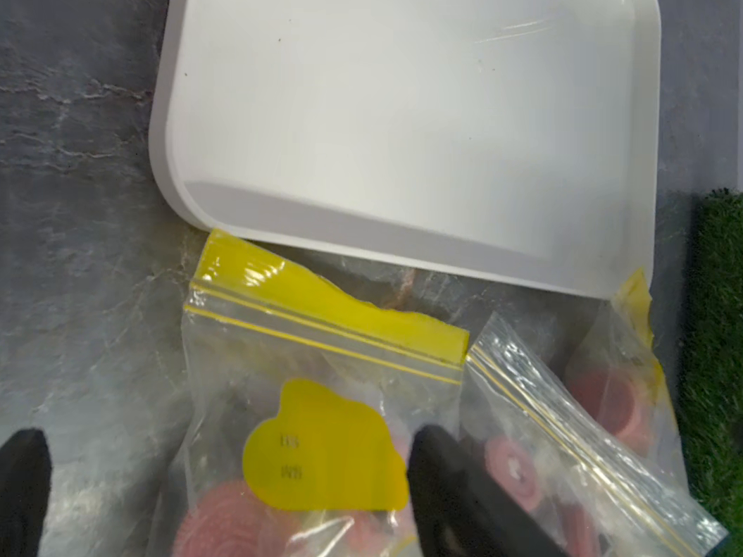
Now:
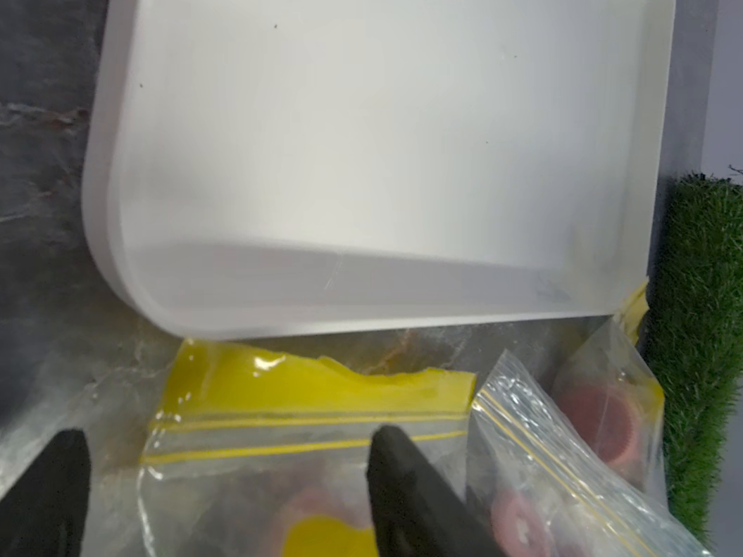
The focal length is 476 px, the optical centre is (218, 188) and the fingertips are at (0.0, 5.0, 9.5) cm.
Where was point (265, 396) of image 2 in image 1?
[274, 292]
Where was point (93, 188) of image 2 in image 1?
[156, 138]
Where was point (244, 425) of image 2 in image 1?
[258, 309]
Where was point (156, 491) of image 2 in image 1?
[196, 332]
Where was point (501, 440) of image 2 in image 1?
[495, 395]
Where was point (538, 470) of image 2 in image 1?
[534, 425]
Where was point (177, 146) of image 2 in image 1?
[210, 117]
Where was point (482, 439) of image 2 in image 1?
[477, 392]
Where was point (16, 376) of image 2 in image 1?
[104, 260]
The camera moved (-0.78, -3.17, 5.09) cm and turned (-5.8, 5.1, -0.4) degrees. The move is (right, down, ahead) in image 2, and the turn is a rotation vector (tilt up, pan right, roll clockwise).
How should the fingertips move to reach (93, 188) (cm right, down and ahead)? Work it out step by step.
Same point in image 1: (156, 138)
Lens distortion: small
Without the rotation = (156, 138) rotated by (5.8, -5.1, 0.4) degrees = (111, 87)
Parallax in y = 87 - 188 = -101 px
Pixels from centre = 87 - 188 = -101 px
Depth = (focal length × move down - pixels from centre × move ahead) / parallax = (476 × (-3.17) - (-101) × 5.09) / (-101) = (-1508.92 - (-514.09)) / (-101) = -994.83 / (-101) = 9.8 cm
Right of the camera = (x - centre x) × depth / focal length = (93 - 218) × 9.8 / 476 = -2.6 cm
Down from the camera = (y - centre y) × depth / focal length = (188 - 188) × 9.8 / 476 = 0.0 cm
Offset = (right, down, depth) - fingertips = (-2.6, 0.0, 9.8) - (0.0, 5.0, 9.5) = (-2.6, -5.0, 0.3) cm
Would the fingertips close on that exact spot? no
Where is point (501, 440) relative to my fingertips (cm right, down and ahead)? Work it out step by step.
Same point in image 1: (495, 395)
Lens distortion: small
Without the rotation = (495, 395) rotated by (5.8, -5.1, 0.4) degrees = (431, 334)
Parallax in y = 334 - 440 = -106 px
Pixels from centre = 334 - 188 = 146 px
Depth = (focal length × move down - pixels from centre × move ahead) / parallax = (476 × (-3.17) - 146 × 5.09) / (-106) = (-1508.92 - 743.14) / (-106) = -2252.06 / (-106) = 21.2 cm
Right of the camera ≈ 12.6 cm
Down from the camera ≈ 10.5 cm
Offset = (right, down, depth) - fingertips = (12.6, 10.5, 21.2) - (0.0, 5.0, 9.5) = (12.6, 5.5, 11.7) cm
Would the fingertips close on that exact spot? no
